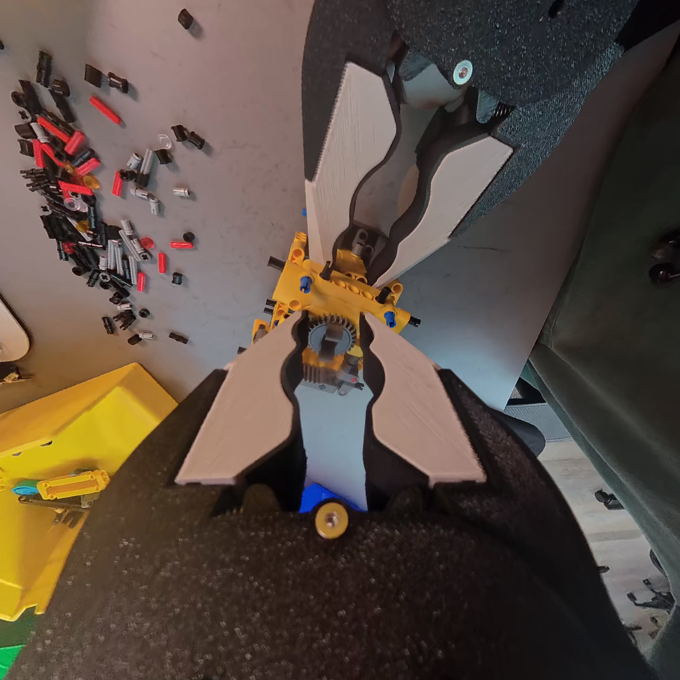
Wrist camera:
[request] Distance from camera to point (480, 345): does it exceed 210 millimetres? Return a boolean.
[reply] True
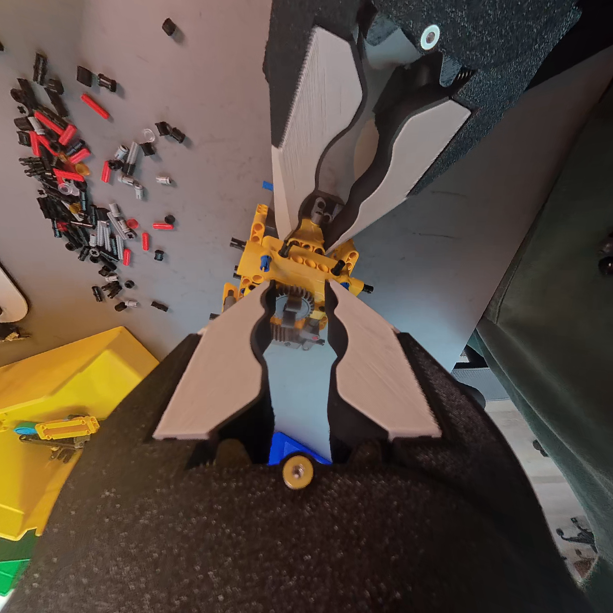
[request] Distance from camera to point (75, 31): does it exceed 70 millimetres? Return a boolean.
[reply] True
